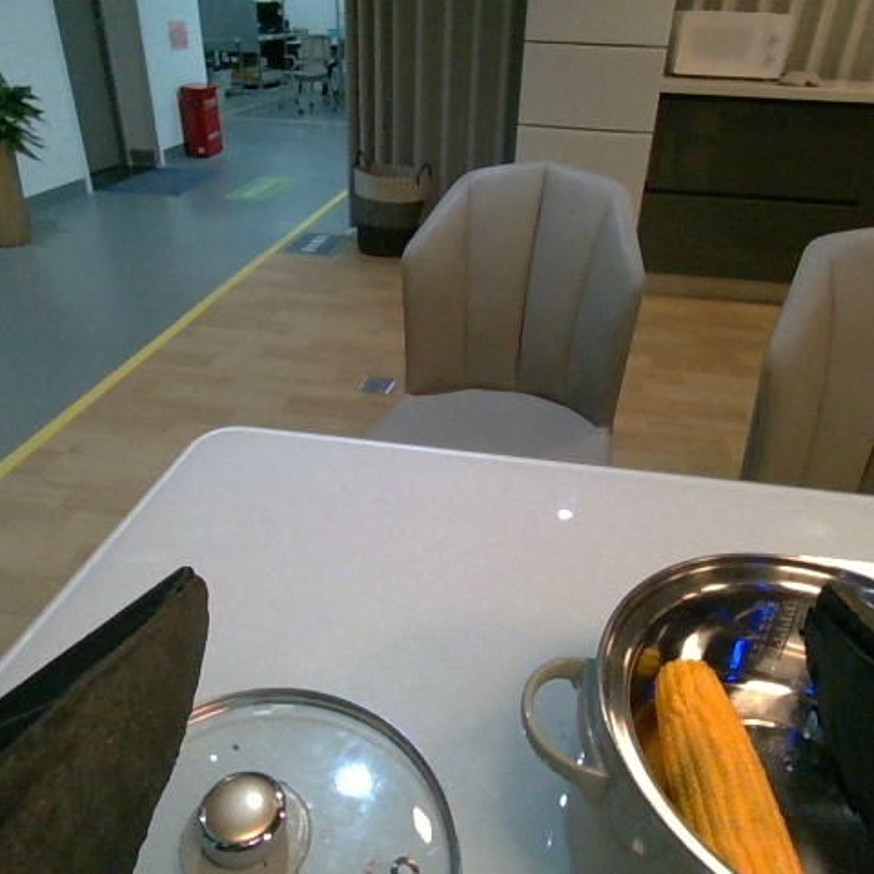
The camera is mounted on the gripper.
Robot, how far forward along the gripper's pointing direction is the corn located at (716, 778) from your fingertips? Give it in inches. 5.5 inches.
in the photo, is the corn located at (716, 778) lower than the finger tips Yes.
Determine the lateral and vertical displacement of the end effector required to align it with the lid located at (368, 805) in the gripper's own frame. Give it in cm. Aligning the claw with the lid located at (368, 805) in the tool frame takes 5.1 centimeters left and 34.5 centimeters down.
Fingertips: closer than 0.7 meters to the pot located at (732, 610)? yes
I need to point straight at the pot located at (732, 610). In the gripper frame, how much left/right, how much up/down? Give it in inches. In the end effector's frame, pointing the fingers straight at the pot located at (732, 610) calls for a shift of 6.7 inches right and 9.3 inches down.
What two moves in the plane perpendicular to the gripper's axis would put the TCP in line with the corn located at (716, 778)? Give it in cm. It's 12.3 centimeters right and 23.6 centimeters down in the gripper's frame.
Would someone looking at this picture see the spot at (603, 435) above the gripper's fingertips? Yes.
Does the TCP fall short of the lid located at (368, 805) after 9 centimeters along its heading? yes
